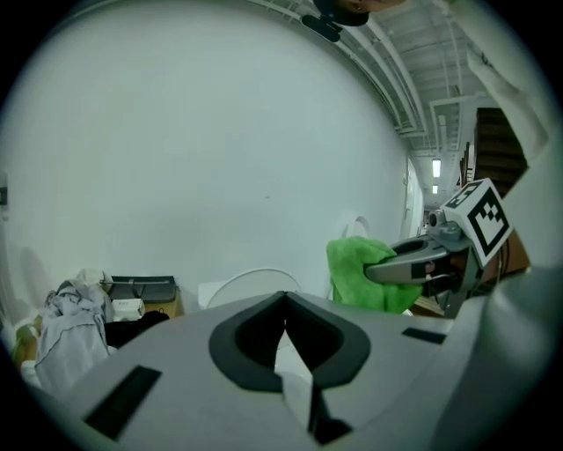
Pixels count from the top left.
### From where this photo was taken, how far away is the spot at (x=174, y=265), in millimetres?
about 431 millimetres

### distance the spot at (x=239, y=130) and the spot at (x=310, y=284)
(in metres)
about 0.939 metres

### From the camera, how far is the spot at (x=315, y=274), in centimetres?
about 82.7 centimetres

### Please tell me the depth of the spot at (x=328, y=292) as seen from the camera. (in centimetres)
about 95.2 centimetres

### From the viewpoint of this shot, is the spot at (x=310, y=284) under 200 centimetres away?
yes

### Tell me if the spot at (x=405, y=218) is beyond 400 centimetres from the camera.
no

